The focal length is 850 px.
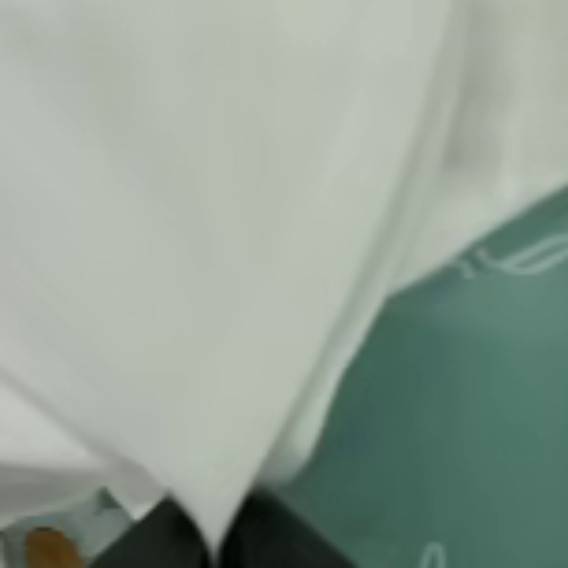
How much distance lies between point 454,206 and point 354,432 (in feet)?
0.267

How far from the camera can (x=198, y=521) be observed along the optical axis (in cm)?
15.9

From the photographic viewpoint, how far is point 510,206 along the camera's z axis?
24.1 cm

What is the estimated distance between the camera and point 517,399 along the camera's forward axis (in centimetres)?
25.3

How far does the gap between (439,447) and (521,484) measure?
0.084ft

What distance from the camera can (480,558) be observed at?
27.2 centimetres

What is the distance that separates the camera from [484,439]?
0.261 metres

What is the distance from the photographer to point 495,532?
26.8cm

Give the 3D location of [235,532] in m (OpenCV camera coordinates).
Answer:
(-0.009, 0.047, 0.160)

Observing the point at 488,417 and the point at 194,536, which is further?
the point at 488,417

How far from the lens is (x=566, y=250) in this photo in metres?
0.235

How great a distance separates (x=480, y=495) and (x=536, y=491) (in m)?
0.017

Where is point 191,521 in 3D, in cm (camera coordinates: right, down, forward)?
(-1.7, 4.5, 15.8)

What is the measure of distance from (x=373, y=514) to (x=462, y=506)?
31 mm

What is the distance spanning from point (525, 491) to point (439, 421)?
0.032m

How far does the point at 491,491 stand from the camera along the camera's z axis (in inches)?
10.42

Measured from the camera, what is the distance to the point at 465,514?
270mm

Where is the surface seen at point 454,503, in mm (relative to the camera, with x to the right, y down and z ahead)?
(54, 69, 271)
